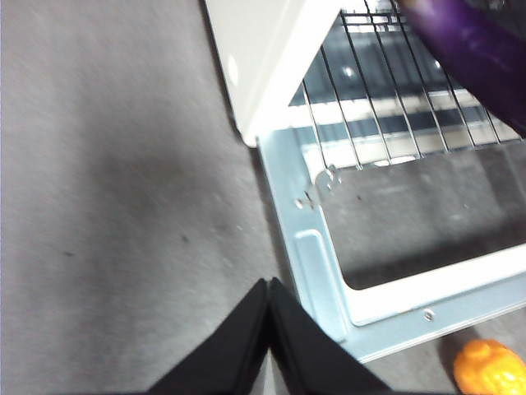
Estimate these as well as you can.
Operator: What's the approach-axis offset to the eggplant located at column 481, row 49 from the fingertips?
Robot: Roughly 17.5 cm
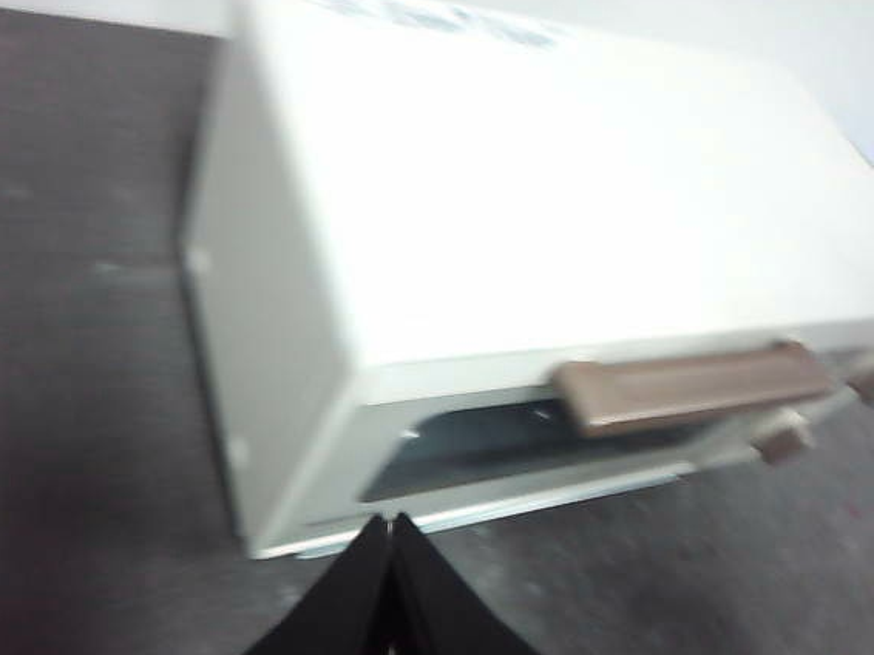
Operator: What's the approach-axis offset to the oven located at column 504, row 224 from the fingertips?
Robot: Roughly 16.0 cm
